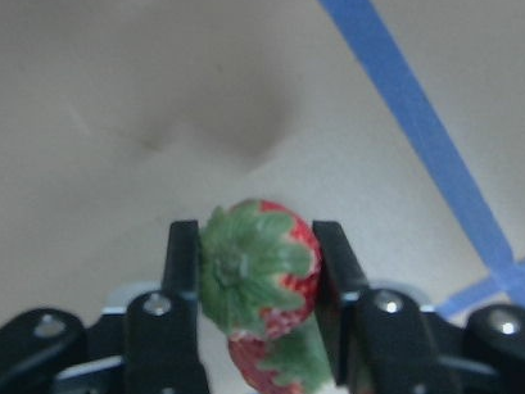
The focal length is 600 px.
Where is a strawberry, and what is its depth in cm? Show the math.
Location: (258, 247)
Endpoints: (260, 200), (260, 339)
Size in the image = 339 - 200 = 139 px
Real size ~ 3.0 cm
Depth = focal length * real size / size in the image = 600 * 3.0 / 139 = 12.9 cm
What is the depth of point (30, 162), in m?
0.159
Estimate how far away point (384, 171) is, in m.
0.169
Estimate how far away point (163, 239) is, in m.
0.176
